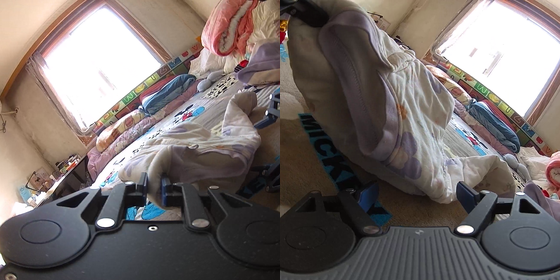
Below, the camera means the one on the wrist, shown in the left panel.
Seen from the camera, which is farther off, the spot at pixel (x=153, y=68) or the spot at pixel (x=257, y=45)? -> The spot at pixel (x=153, y=68).
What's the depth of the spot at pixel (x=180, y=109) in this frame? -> 1.208 m.
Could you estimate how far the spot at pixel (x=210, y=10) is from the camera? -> 1.250 m.
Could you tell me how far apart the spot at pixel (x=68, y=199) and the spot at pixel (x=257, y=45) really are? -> 0.709 m.
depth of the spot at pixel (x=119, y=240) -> 0.051 m.
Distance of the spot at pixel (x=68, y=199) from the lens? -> 0.078 m.
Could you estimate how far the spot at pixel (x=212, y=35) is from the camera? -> 0.820 m.
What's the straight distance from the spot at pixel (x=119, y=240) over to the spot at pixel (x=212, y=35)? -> 1.166 m.
